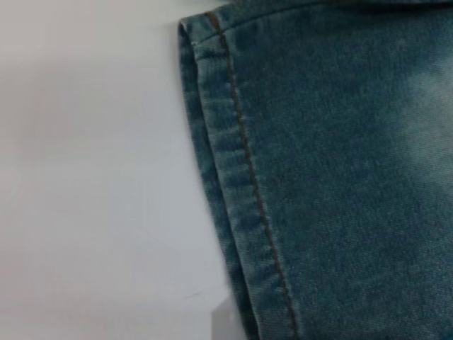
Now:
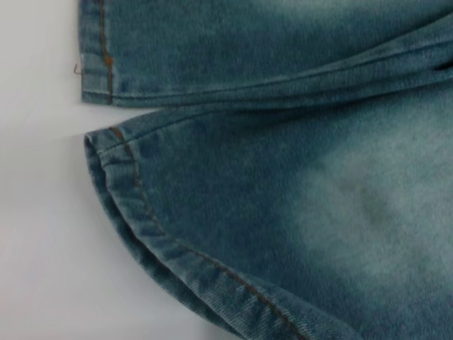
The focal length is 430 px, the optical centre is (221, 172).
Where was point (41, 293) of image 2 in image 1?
[120, 176]
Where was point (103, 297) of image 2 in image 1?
[184, 188]
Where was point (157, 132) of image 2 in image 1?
[257, 21]
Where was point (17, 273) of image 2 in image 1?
[97, 153]
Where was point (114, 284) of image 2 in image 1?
[196, 176]
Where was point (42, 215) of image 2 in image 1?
[127, 97]
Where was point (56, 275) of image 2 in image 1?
[137, 159]
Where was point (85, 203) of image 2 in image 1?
[173, 89]
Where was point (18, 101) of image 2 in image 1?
out of view
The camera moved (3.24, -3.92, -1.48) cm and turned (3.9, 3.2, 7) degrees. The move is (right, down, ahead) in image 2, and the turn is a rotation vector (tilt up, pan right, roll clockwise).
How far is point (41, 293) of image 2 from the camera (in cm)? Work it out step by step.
Match in image 1: (120, 176)
Lens distortion: small
Without the rotation = (120, 176) rotated by (-3.9, -3.2, -7) degrees = (97, 220)
Disparity in y = 220 - 293 = -73 px
Pixels from centre = 220 - 172 = 48 px
Depth = (focal length * move down - pixels from centre * move ahead) / disparity = (430 * (-3.92) - 48 * (-1.48)) / (-73) = (-1685.6 - (-71.04)) / (-73) = -1614.56 / (-73) = 22.1 cm
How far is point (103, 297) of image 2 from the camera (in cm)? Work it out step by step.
Match in image 1: (184, 188)
Lens distortion: small
Without the rotation = (184, 188) rotated by (-3.9, -3.2, -7) degrees = (164, 223)
Disparity in y = 223 - 297 = -74 px
Pixels from centre = 223 - 172 = 51 px
Depth = (focal length * move down - pixels from centre * move ahead) / disparity = (430 * (-3.92) - 51 * (-1.48)) / (-74) = (-1685.6 - (-75.48)) / (-74) = -1610.12 / (-74) = 21.8 cm
